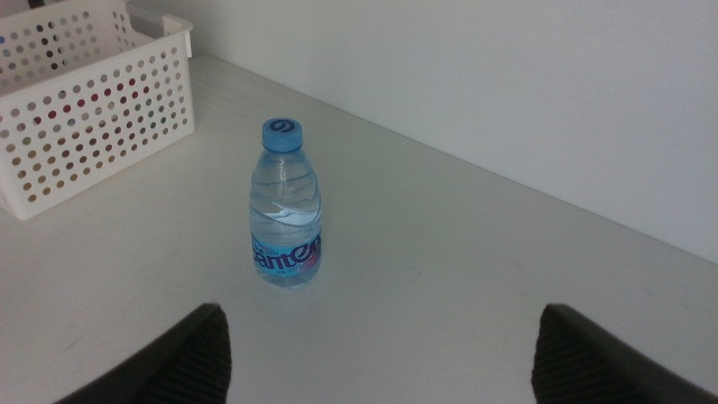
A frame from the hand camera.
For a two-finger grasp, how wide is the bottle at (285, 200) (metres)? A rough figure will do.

0.06 m

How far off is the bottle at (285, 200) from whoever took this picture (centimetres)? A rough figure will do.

41 cm

